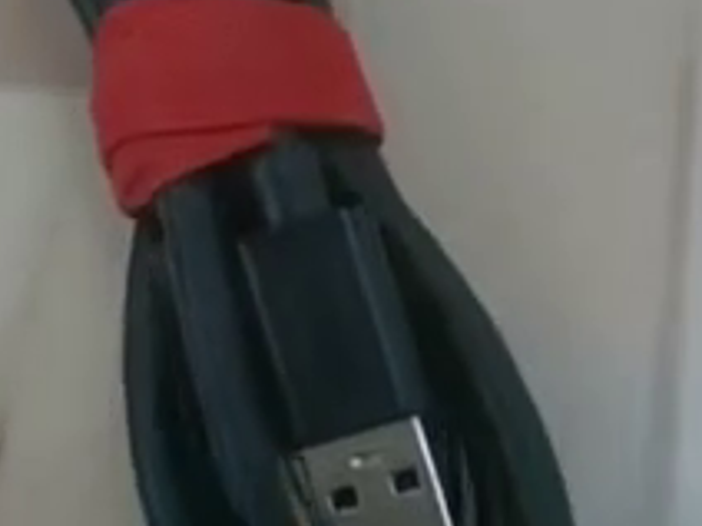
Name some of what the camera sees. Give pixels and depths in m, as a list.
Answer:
- USB plug (365,497): 0.100 m

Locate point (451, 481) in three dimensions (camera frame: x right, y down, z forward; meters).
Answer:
(0.010, 0.021, 0.103)

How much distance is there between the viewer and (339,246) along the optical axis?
103 millimetres

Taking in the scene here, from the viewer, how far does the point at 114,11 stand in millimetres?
110

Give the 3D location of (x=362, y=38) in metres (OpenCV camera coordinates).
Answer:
(0.001, -0.027, 0.138)

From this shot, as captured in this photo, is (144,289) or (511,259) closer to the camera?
(144,289)

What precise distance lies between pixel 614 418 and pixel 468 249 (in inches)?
0.99

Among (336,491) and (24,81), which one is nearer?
(336,491)

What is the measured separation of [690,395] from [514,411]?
0.027m

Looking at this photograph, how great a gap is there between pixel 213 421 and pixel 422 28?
62mm

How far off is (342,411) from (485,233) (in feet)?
0.118

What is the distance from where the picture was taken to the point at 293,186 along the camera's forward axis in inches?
4.13

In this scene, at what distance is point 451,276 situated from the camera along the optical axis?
0.356 feet

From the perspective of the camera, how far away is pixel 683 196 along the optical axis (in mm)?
129

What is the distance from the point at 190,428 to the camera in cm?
10.3

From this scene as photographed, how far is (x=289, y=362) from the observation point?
10.2 cm

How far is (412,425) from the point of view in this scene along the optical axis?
10.0cm
